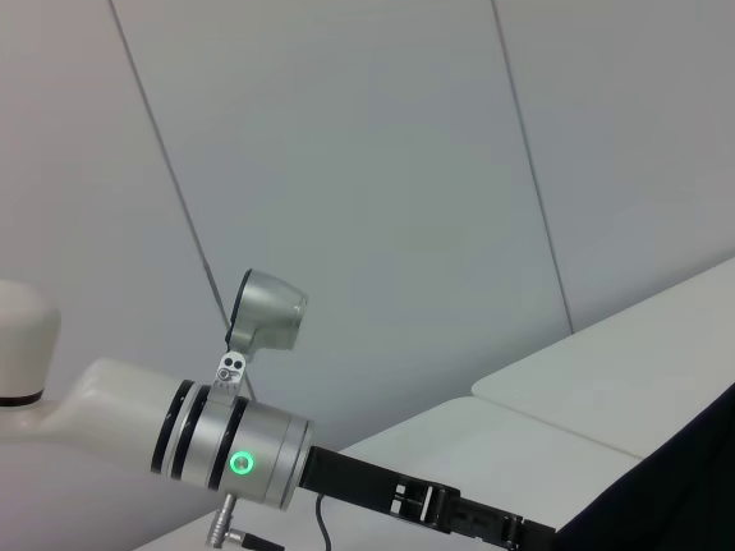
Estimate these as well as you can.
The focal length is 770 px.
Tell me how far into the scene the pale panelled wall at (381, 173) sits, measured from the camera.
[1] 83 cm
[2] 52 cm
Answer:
1
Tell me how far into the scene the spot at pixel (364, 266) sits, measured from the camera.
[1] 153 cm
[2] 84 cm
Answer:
2
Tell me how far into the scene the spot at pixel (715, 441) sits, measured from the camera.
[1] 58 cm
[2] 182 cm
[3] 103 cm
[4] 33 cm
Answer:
1
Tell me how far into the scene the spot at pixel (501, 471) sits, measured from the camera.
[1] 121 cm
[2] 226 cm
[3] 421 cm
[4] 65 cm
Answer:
4
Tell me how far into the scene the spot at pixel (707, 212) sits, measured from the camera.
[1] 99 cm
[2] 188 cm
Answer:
1
